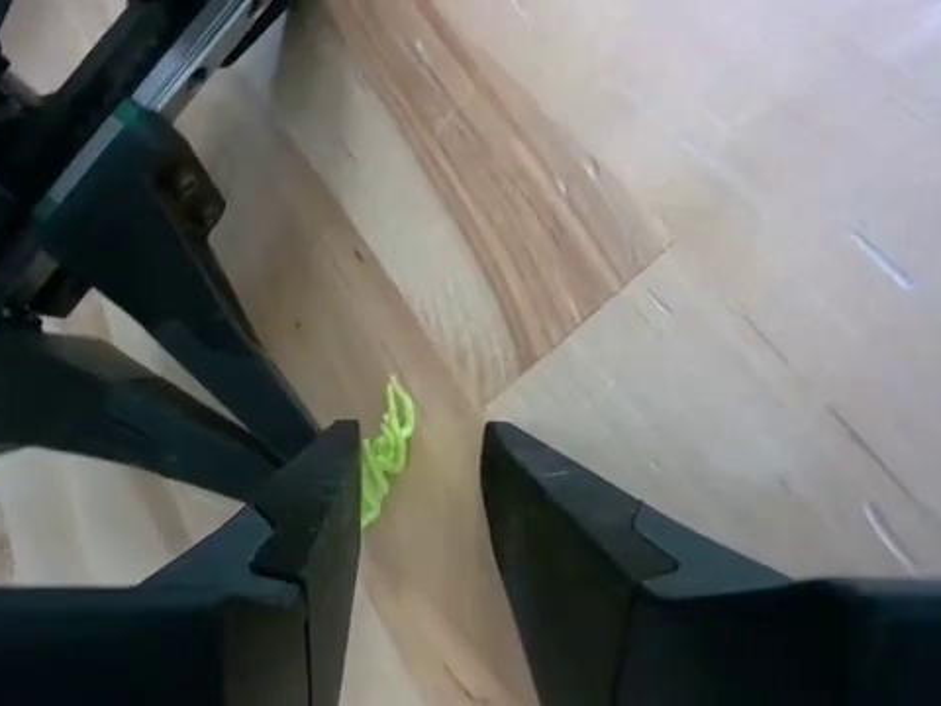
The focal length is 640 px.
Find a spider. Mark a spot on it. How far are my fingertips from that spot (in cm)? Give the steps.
Where the fingertips would meet: pixel (439, 462), depth ≈ 10.9 cm
Spider: pixel (389, 455), depth ≈ 12.6 cm
Ahead = object depth − fingertip depth = 12.6 − 10.9 = 1.7 cm
Right of the fingertips ≈ -0.8 cm
Down from the fingertips ≈ 0.2 cm
Straight-line distance = √(ahead² + right² + down²) = √(1.7² + (-0.8)² + 0.2²) = 1.9 cm
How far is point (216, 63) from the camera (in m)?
0.135
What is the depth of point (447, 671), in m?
0.113
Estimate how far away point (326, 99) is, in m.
0.148
